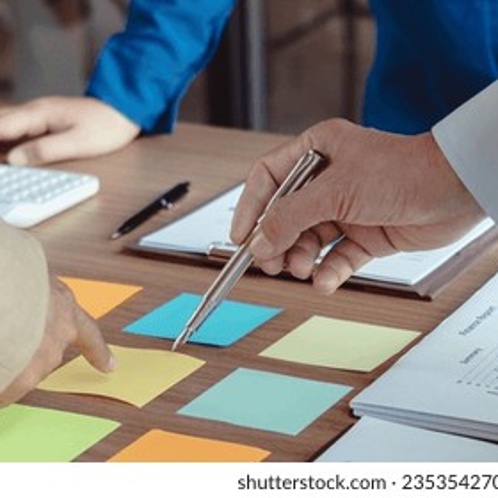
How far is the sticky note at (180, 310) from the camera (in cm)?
140.7
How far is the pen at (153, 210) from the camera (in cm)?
171.0
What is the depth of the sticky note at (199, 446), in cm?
115.2
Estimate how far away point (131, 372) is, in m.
1.286
